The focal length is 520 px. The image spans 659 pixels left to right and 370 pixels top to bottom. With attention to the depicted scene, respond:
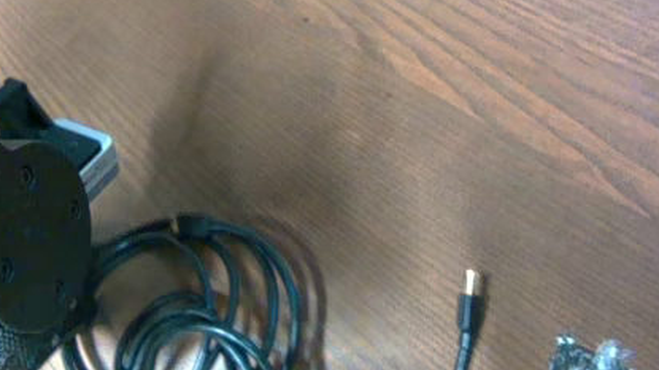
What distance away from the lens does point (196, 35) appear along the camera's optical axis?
0.400 meters

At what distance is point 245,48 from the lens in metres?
0.387

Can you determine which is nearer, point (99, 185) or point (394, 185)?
point (99, 185)

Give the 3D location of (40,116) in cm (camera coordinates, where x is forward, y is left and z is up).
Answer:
(26.6, 15.6, 3.7)

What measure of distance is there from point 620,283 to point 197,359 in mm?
235

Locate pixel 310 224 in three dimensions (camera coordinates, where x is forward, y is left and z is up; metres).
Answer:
(0.322, 0.013, -0.025)

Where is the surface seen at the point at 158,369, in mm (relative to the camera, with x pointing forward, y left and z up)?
(297, 104, -112)

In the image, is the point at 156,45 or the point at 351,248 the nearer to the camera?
the point at 351,248

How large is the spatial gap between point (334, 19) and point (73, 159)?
0.707 ft

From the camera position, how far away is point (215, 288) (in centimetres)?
31.4

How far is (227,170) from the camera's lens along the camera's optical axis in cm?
34.7

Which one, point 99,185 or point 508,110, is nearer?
point 99,185

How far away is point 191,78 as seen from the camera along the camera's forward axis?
38.4cm

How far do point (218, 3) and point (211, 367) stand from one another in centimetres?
27.8

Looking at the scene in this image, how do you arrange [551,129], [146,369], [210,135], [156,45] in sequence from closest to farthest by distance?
[146,369] → [551,129] → [210,135] → [156,45]

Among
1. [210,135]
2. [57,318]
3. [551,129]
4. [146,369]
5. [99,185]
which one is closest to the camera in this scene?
[57,318]

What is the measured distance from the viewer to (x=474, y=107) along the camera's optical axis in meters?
0.340

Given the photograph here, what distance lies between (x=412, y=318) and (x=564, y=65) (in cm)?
18.6

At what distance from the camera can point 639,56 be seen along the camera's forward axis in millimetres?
338

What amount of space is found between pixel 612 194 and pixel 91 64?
0.379 meters

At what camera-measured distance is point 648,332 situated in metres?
0.272

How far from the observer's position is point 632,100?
0.326 m
